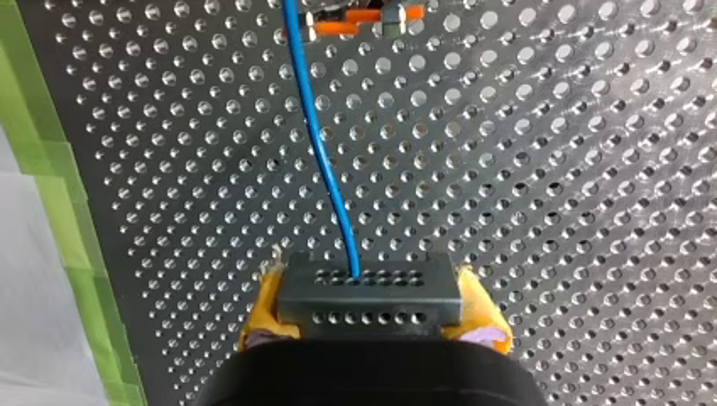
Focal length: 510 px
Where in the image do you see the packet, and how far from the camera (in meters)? no packet visible
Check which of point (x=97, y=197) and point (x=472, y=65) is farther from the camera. point (x=97, y=197)
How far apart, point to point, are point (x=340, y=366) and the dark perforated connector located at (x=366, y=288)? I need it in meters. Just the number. 0.038
